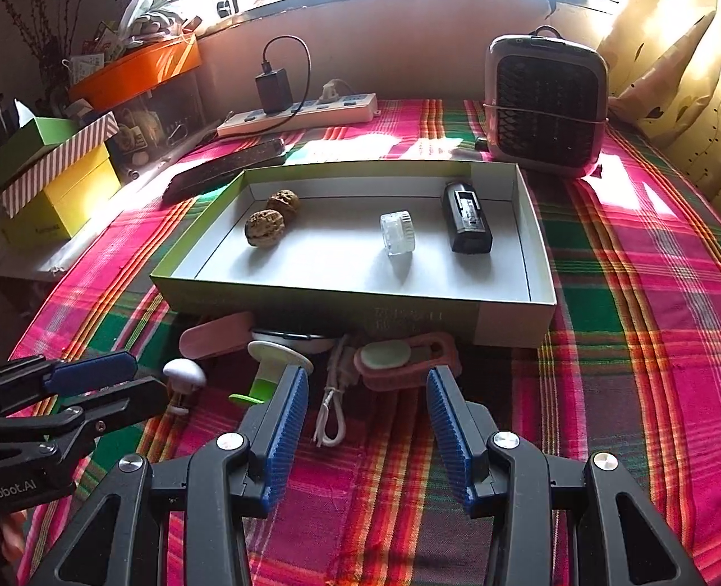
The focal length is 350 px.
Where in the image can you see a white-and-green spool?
(274,369)

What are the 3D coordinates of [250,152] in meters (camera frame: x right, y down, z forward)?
(-0.140, -0.178, 0.398)

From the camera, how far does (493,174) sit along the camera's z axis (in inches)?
9.68

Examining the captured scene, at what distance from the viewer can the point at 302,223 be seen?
277mm

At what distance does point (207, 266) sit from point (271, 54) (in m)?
0.523

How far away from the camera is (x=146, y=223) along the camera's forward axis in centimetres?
34.4

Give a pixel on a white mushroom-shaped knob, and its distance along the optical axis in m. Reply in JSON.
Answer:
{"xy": [184, 375], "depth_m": 0.164}

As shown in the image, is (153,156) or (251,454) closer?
(251,454)

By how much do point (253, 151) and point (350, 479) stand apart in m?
0.395

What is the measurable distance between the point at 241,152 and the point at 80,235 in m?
0.276

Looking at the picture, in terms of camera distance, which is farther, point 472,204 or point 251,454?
point 472,204

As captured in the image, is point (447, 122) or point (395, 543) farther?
point (447, 122)

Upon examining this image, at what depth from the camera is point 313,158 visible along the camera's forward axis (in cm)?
36.9

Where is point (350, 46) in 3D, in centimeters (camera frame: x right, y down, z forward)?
(-1.8, -43.9, 50.4)

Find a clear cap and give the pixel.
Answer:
[398, 233]

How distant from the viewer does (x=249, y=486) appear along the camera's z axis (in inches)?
2.66

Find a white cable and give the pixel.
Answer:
(333,406)

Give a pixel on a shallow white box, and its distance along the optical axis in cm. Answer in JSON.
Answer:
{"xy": [311, 299], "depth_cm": 17.4}

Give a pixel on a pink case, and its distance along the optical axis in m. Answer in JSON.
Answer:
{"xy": [406, 361], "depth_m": 0.152}

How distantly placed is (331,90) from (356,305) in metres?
0.431

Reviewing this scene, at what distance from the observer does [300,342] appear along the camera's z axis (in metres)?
0.157

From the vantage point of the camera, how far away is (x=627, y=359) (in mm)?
150

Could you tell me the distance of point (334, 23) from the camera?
1.568ft
